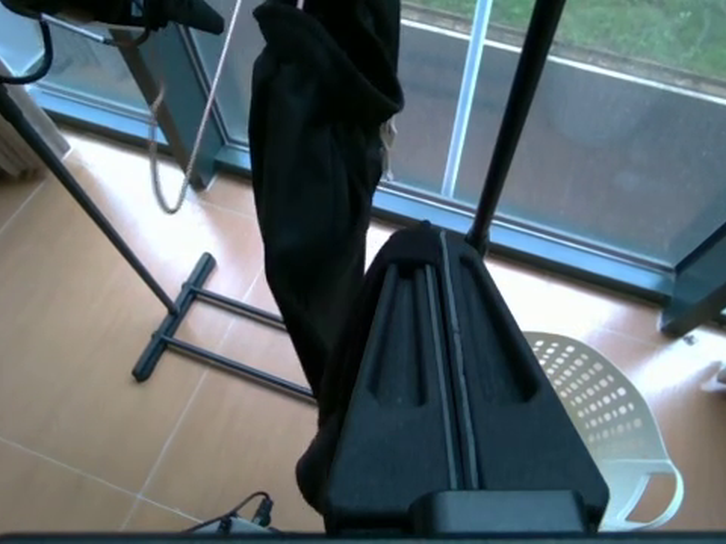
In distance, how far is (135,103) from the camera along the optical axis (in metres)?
1.615

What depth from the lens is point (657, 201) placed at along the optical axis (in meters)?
1.199

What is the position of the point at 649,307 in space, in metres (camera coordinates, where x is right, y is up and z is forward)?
(0.911, -0.112, 1.487)

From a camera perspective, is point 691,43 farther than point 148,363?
No

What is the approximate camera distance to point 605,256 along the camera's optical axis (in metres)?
1.442

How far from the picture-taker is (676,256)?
1361 millimetres

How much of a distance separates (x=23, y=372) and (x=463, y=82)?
4.415 ft

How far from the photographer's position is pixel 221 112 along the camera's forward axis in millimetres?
1476

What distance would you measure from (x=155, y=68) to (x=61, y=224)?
2.194 feet

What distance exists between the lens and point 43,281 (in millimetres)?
1450

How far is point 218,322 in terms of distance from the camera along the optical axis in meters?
1.391

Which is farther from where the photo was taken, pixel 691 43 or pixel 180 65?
pixel 180 65

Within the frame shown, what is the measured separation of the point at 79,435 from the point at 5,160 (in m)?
0.833

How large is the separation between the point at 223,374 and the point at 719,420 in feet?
4.673

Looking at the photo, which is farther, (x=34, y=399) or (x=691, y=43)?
(x=34, y=399)

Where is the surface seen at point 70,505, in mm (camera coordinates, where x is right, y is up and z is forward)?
(-691, -554, 1192)

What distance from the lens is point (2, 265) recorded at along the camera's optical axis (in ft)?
4.845

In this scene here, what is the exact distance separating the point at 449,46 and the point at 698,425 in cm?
125.8

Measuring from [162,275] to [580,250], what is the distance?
124.9 centimetres

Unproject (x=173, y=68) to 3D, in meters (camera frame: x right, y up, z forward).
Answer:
(-0.455, 0.491, 1.199)

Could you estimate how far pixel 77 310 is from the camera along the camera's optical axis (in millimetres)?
1411
